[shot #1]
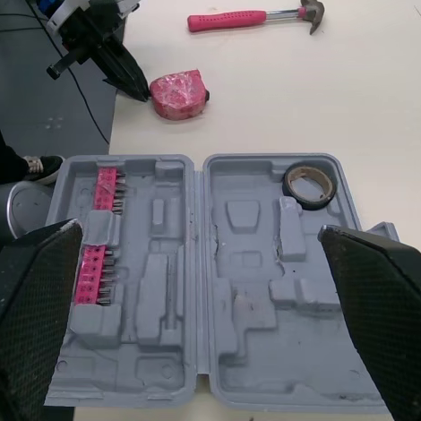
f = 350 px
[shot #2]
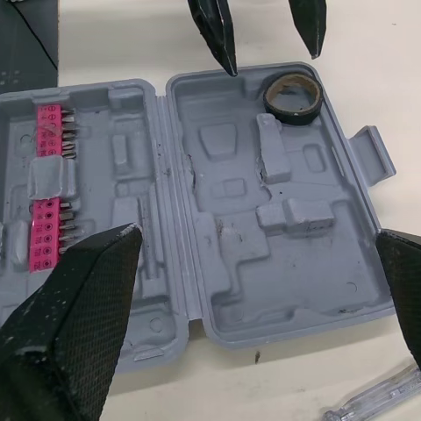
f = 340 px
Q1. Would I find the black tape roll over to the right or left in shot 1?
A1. right

